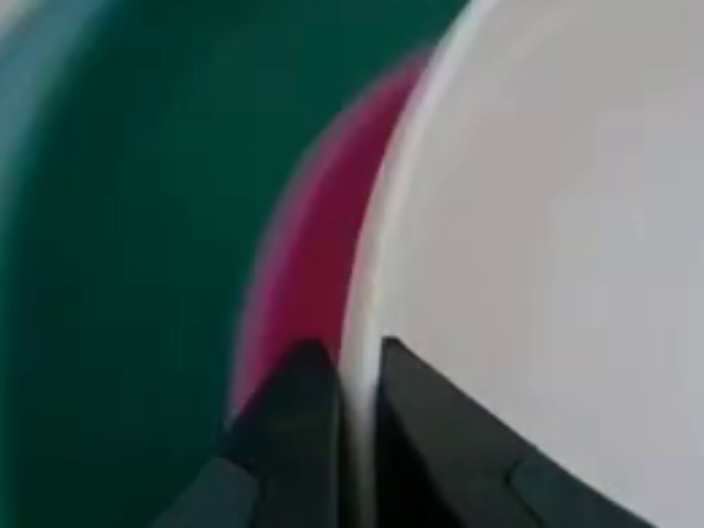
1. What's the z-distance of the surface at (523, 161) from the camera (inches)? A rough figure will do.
About 5 inches
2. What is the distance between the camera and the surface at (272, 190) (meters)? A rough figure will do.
About 0.16 meters
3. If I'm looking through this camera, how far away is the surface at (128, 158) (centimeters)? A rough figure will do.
About 16 centimeters
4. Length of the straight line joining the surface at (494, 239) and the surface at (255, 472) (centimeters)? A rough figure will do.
About 7 centimeters
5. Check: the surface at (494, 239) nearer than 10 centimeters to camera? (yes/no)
No
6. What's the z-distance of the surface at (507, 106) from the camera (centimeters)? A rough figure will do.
About 13 centimeters
